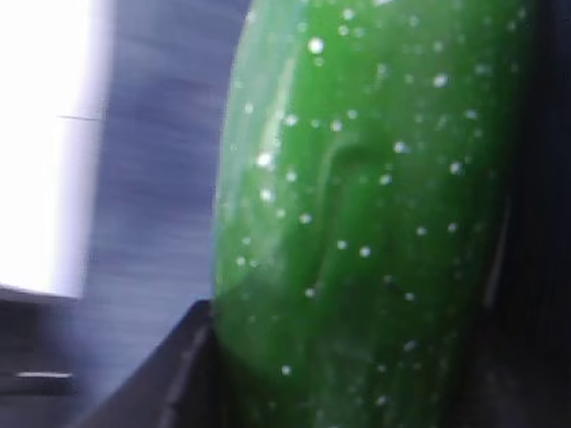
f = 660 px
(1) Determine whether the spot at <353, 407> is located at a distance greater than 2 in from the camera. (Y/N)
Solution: Y
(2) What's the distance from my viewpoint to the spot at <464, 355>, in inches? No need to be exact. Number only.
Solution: 4
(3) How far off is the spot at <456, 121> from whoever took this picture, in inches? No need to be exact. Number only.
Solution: 3
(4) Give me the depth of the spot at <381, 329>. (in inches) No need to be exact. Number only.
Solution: 3
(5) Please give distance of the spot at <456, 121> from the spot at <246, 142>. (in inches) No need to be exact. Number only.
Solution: 1
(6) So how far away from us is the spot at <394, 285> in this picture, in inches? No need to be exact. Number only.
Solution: 3
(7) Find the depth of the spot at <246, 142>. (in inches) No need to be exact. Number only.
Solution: 3
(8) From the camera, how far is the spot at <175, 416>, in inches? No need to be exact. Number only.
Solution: 3
